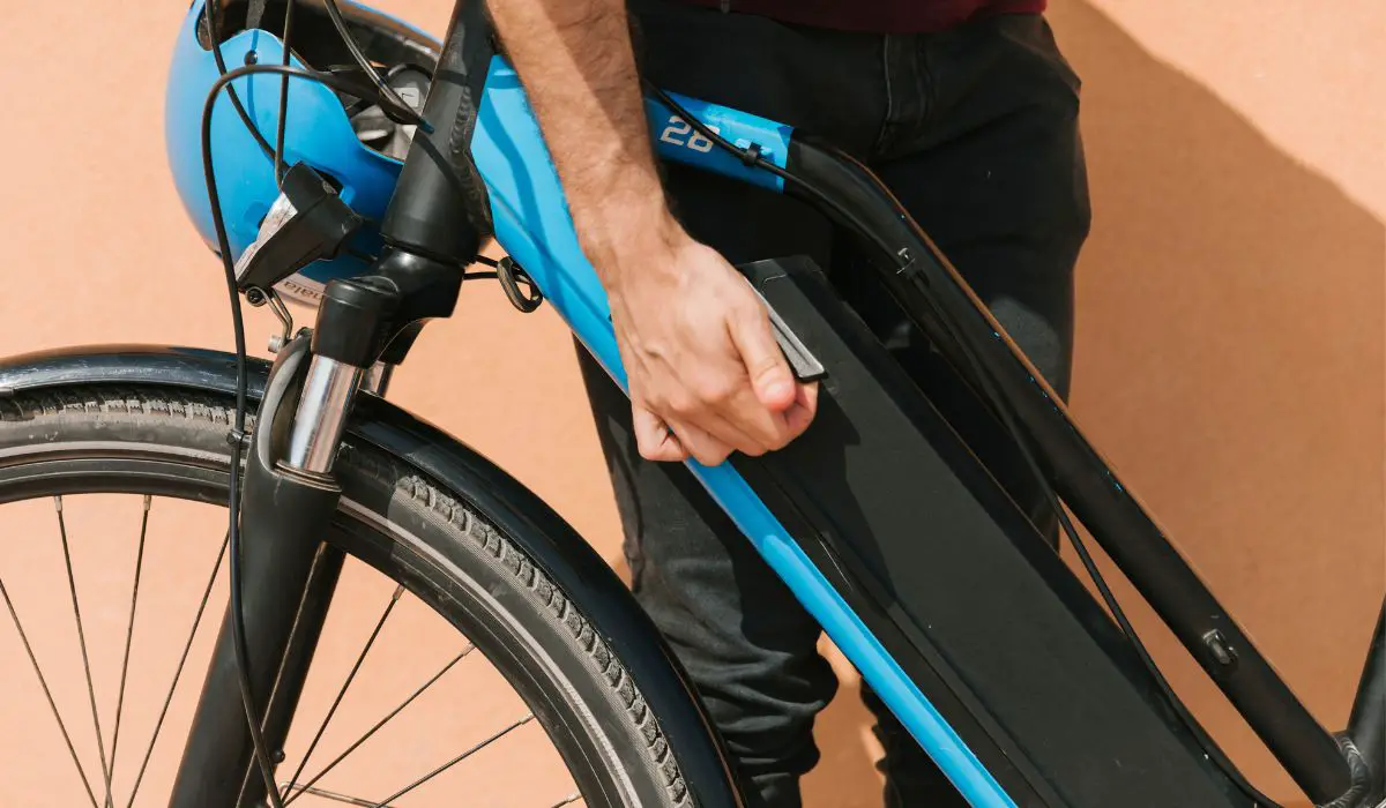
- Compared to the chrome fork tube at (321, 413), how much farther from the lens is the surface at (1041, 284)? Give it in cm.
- 18.2 cm
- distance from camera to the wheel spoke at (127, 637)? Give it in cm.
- 85.9 cm
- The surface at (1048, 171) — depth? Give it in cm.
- 92.6 cm
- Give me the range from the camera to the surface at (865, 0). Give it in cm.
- 82.7 cm
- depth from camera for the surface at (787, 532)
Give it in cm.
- 76.8 cm
